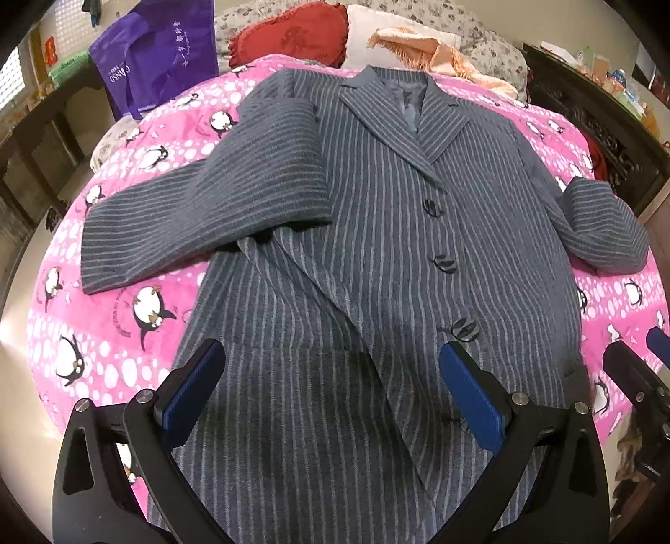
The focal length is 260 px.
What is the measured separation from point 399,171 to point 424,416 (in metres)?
0.233

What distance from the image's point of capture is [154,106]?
0.407 m

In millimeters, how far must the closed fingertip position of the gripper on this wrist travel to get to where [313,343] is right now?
39

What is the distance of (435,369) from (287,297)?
0.375 feet

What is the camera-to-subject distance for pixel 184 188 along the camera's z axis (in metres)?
0.238

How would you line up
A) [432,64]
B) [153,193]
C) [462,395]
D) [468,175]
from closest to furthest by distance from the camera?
[462,395] < [153,193] < [468,175] < [432,64]

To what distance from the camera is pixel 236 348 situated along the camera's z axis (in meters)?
0.170

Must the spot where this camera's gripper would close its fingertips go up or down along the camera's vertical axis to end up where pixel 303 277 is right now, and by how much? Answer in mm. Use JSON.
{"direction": "up", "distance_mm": 32}

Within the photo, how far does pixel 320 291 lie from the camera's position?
0.179 meters

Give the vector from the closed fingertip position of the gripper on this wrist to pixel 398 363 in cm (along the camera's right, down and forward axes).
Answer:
(4.1, 2.0, 1.9)

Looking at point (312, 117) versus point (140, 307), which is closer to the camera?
point (140, 307)

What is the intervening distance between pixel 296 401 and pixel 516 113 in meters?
0.611

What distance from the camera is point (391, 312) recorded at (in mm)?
179

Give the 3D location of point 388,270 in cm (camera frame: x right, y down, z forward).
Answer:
(4.4, -0.3, 19.7)

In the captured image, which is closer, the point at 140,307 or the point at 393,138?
the point at 140,307

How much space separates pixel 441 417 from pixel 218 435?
5.75 inches

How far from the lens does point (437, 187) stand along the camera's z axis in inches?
9.90

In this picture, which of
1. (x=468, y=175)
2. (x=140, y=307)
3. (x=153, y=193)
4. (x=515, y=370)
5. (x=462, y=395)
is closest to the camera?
(x=462, y=395)

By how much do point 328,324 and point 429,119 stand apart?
298 mm

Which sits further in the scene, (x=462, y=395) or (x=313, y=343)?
(x=313, y=343)

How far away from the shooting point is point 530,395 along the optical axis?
13.9 cm

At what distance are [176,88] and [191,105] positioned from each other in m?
0.264

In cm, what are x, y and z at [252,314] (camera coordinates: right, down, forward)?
(-5.9, 3.0, 18.5)

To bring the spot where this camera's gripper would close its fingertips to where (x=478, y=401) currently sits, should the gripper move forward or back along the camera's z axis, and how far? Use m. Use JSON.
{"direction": "back", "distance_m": 0.061}

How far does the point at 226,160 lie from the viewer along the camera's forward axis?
0.223 m

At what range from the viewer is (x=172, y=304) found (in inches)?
7.49

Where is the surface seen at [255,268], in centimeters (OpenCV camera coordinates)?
(-6.1, -0.4, 20.0)
